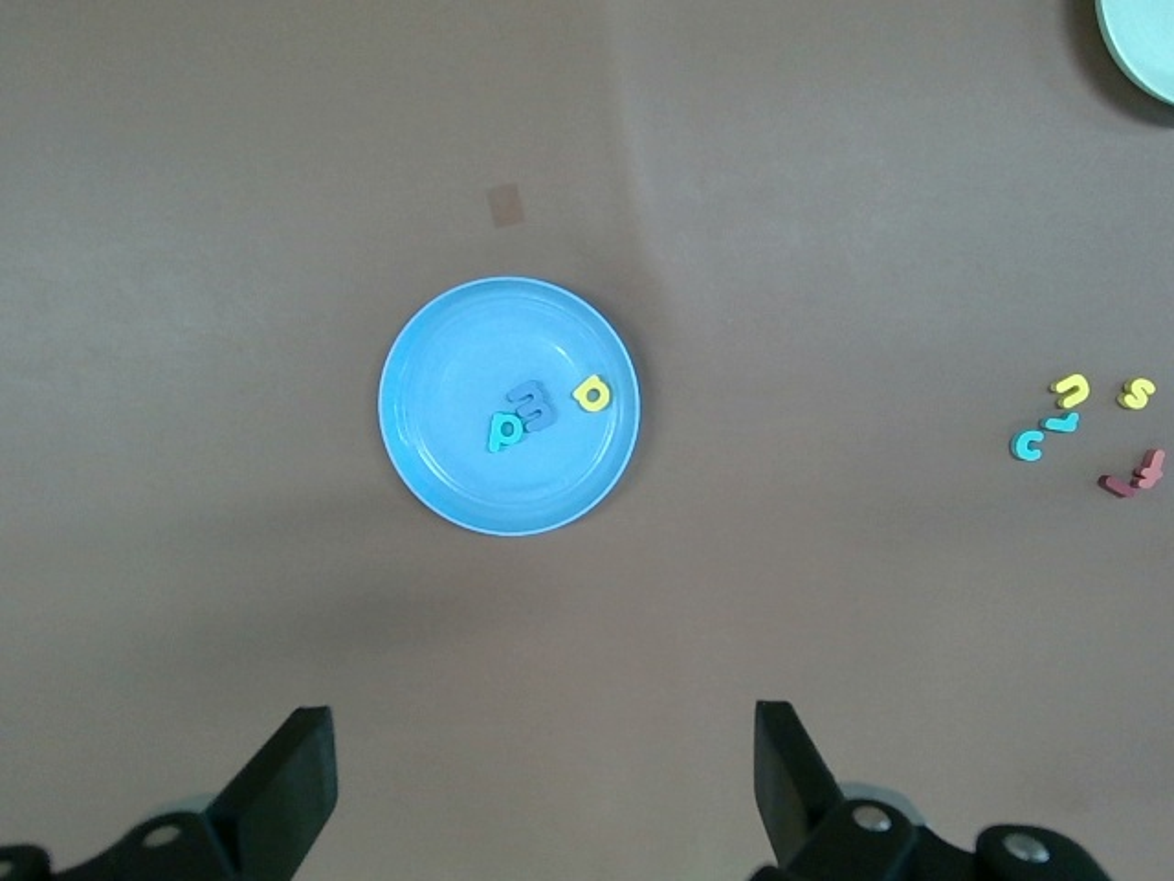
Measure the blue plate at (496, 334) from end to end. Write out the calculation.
Physical size ≈ 19.9 cm
Edges: (378, 406), (639, 406)
Size in pixels = 639 - 378 = 261 px
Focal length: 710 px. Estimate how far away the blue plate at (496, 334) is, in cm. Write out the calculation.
Depth = focal length · physical size / size in pixels = 710 · 19.9 / 261 = 54.1 cm
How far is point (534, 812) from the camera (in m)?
0.622
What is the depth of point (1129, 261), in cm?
55.7
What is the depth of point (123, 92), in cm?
52.3
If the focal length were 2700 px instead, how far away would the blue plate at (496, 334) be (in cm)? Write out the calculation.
Depth = focal length · physical size / size in pixels = 2700 · 19.9 / 261 = 205.9 cm
